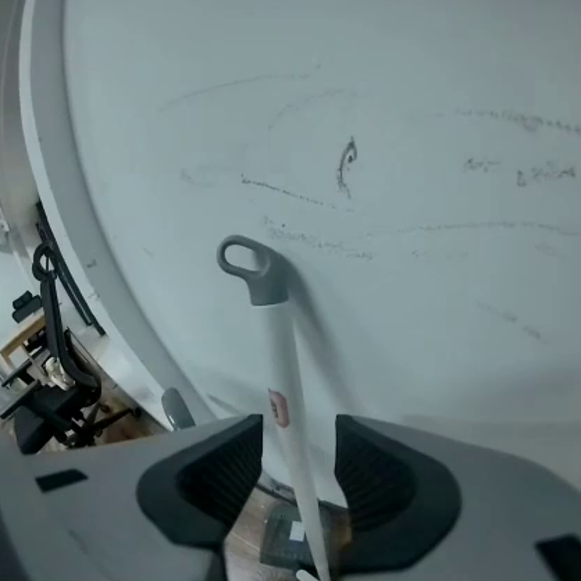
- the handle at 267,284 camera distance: 11.6 cm
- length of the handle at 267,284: 4.8 cm
